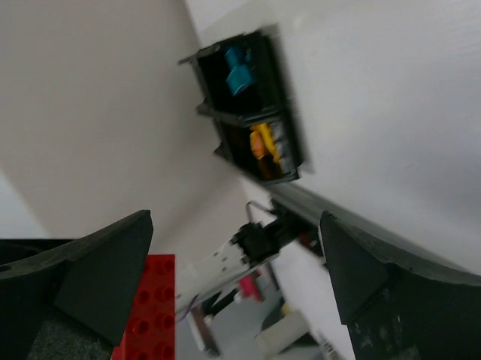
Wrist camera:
To move the red lego at (x=146, y=315) to the centre of the picture, should it be slid left or right?
right
Moving at the same steady speed straight from the camera, which could the gripper reach last, the cyan lego at (x=239, y=75) or the red lego at (x=146, y=315)?
the cyan lego
If you scatter-plot the objects' pixel coordinates on matplotlib's default y-up axes without inverting them, which of the cyan lego at (x=239, y=75) or the red lego at (x=146, y=315) is plotted higher?
the red lego
